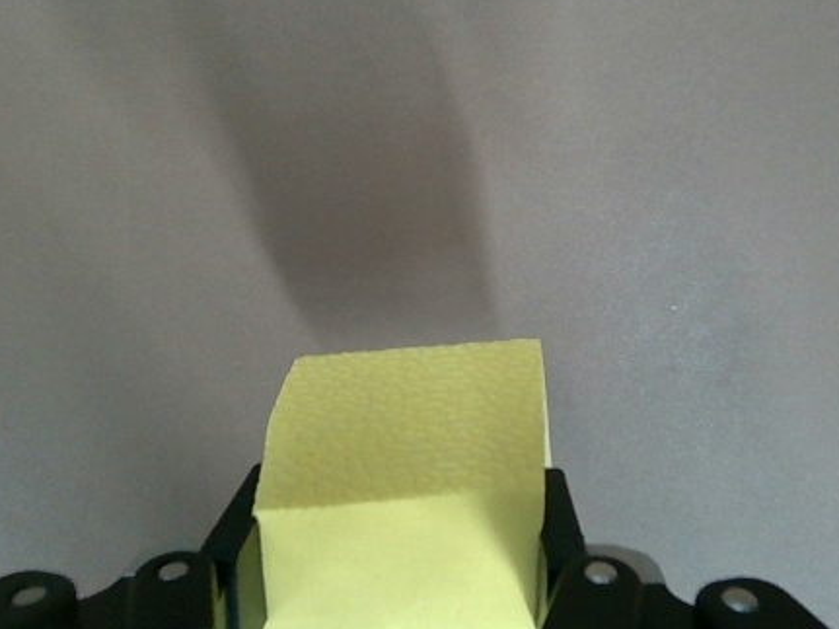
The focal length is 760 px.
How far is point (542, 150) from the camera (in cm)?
23.6
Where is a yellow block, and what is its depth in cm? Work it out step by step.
Pixel: (405, 454)
Opposite edges: (259, 523), (540, 523)
Span in pixels = 540 - 259 = 281 px
Real span ≈ 4.9 cm
Depth = focal length × real span / span in pixels = 760 × 4.9 / 281 = 13.3 cm
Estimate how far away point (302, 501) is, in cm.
13.2
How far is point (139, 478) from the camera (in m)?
0.290
